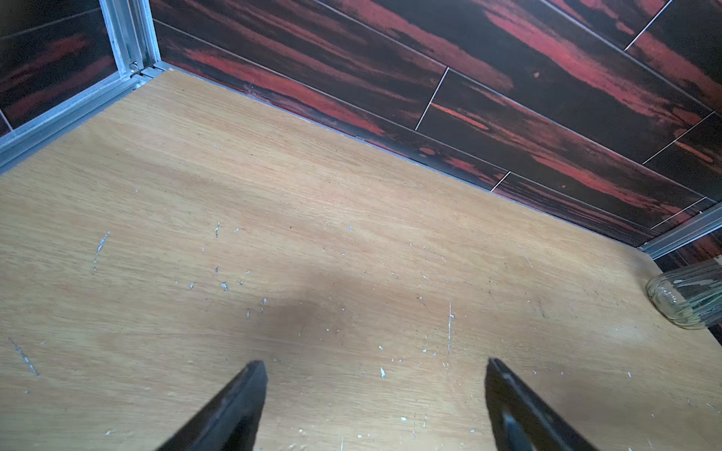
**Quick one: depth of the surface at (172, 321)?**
~20.3 cm.

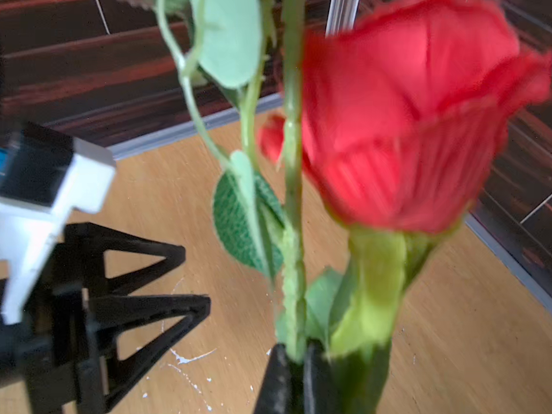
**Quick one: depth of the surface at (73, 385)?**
~18.4 cm.

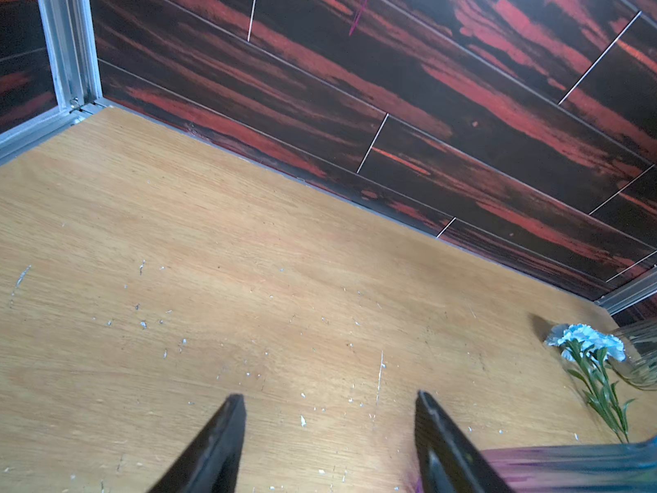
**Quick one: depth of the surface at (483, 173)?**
~50.0 cm.

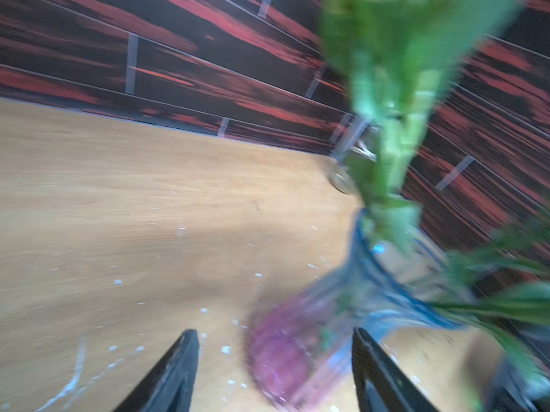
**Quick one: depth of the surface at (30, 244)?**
~25.6 cm.

